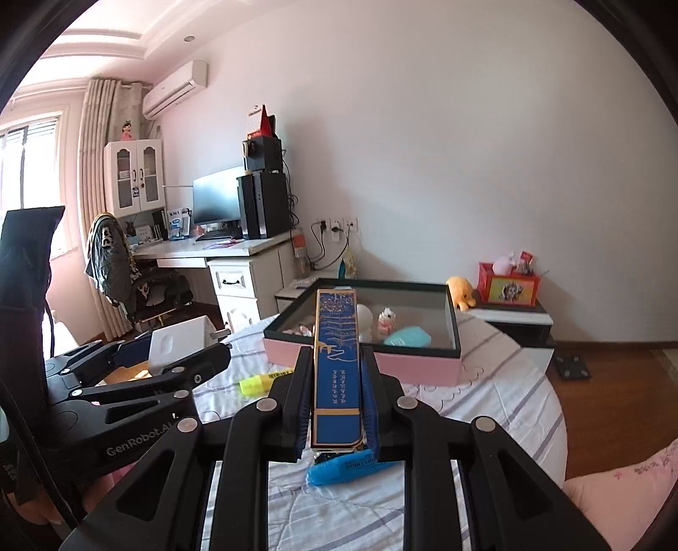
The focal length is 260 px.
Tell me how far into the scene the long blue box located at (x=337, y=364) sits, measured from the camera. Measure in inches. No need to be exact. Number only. 4
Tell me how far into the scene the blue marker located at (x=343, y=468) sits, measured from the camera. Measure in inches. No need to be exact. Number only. 8
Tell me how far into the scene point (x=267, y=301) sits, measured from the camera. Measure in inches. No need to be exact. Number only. 54
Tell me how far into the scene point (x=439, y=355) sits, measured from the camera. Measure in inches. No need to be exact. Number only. 12
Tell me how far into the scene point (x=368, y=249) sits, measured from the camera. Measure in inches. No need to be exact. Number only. 61
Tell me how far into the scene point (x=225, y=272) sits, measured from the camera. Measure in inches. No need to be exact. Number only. 50
